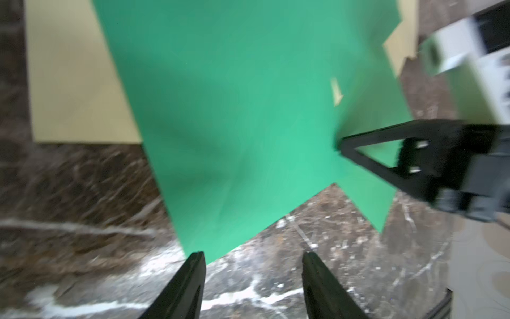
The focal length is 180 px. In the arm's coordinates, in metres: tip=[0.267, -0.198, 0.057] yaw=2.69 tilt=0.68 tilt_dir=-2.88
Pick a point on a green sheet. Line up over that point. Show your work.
Green sheet: pixel (227, 69)
Spot straight below the gripper: (220, 227)
Error right in the picture ≈ 0.006 m
Error up in the picture ≈ 0.112 m
Picture right, in the arm's axes = (cos(yaw), sin(yaw)) = (cos(2.69), sin(2.69)) = (-0.900, 0.436)
Picture up, in the arm's axes = (-sin(yaw), cos(yaw)) = (-0.436, -0.900)
Move = error right × picture right + error up × picture up = 0.006 × (-0.900, 0.436) + 0.112 × (-0.436, -0.900) = (-0.054, -0.098) m
Goal = tip + move = (0.267, -0.198) + (-0.054, -0.098) = (0.213, -0.296) m
Length of the move = √((-0.054)² + (-0.098)²) = 0.112 m
Lined up to begin with (within 0.02 m)? 0.112 ≥ 0.02, so no
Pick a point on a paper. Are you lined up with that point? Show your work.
Paper: pixel (80, 110)
Spot straight below the gripper: (220, 227)
Error right in the picture ≈ -0.076 m
Error up in the picture ≈ 0.075 m
Picture right, in the arm's axes = (cos(yaw), sin(yaw)) = (cos(2.69), sin(2.69)) = (-0.900, 0.436)
Picture up, in the arm's axes = (-sin(yaw), cos(yaw)) = (-0.436, -0.900)
Move = error right × picture right + error up × picture up = -0.076 × (-0.900, 0.436) + 0.075 × (-0.436, -0.900) = (0.036, -0.101) m
Goal = tip + move = (0.267, -0.198) + (0.036, -0.101) = (0.303, -0.299) m
Length of the move = √(0.036² + (-0.101)²) = 0.107 m
Lined up (within 0.02 m)? 0.107 ≥ 0.02, so no
